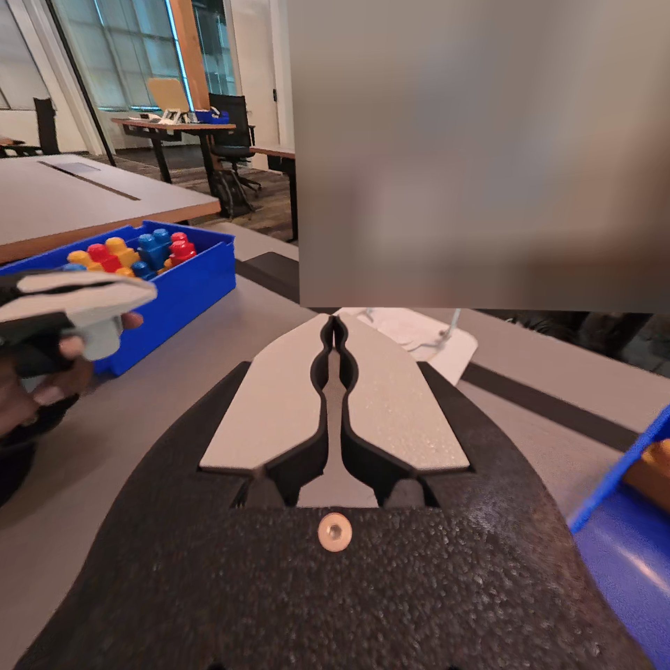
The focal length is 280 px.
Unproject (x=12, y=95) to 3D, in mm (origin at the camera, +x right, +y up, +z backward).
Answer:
(-5359, 3989, -4674)

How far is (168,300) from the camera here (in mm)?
408

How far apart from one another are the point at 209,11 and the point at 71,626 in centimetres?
733.6

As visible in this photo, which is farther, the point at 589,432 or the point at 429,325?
the point at 429,325

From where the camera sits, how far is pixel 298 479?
72 mm

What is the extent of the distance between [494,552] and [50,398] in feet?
1.018

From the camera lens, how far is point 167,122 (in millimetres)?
2668

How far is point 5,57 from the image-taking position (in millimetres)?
4478

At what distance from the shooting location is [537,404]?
1.179ft

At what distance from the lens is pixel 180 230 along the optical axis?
535mm

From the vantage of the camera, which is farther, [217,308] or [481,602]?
[217,308]

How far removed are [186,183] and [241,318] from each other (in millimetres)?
4960

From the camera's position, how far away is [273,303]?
525 millimetres

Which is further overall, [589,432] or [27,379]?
[589,432]

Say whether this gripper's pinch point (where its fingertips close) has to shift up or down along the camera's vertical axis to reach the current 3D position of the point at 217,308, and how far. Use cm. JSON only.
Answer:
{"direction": "up", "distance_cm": 3.9}

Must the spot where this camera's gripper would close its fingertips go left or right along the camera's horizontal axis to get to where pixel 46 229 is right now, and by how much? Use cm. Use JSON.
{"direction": "left", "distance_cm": 62.1}

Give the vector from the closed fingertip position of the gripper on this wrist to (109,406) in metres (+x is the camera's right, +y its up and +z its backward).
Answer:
(-0.270, -0.094, -0.192)

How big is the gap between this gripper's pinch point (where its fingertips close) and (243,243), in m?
0.687

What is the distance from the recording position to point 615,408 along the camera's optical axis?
35.9 cm

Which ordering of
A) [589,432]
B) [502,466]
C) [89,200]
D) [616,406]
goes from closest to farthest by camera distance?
[502,466], [589,432], [616,406], [89,200]

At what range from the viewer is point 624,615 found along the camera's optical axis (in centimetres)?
20.7

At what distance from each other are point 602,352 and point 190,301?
200.1 centimetres

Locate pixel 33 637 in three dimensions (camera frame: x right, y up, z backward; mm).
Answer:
(-204, -204, -190)

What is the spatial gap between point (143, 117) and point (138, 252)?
4.133 meters

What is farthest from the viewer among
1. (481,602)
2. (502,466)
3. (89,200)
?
(89,200)

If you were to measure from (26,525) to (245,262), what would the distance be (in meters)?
0.534

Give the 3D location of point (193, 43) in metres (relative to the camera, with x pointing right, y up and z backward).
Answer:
(-1.694, 3.491, -3.366)
